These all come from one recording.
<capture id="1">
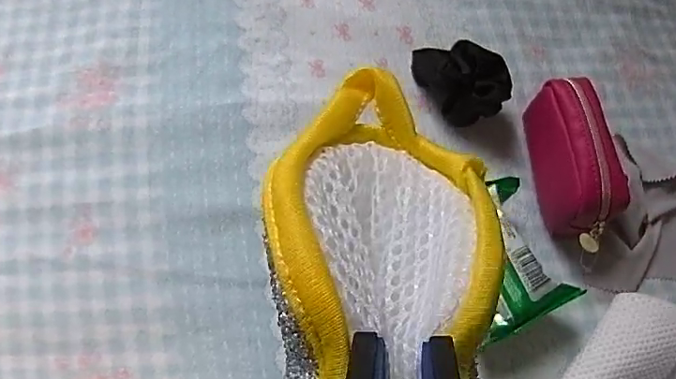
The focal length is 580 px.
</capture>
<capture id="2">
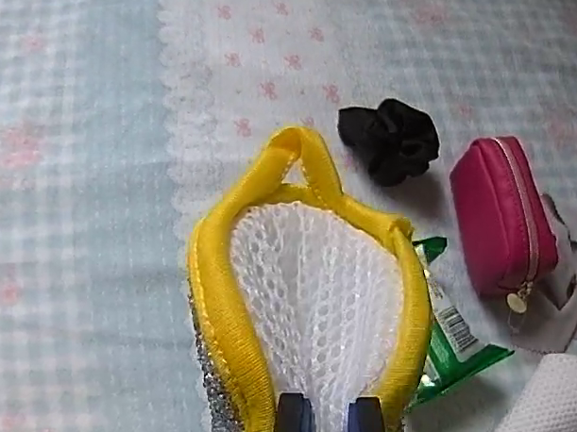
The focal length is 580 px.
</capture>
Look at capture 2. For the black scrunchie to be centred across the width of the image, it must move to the left.
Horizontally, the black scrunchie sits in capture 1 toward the right.
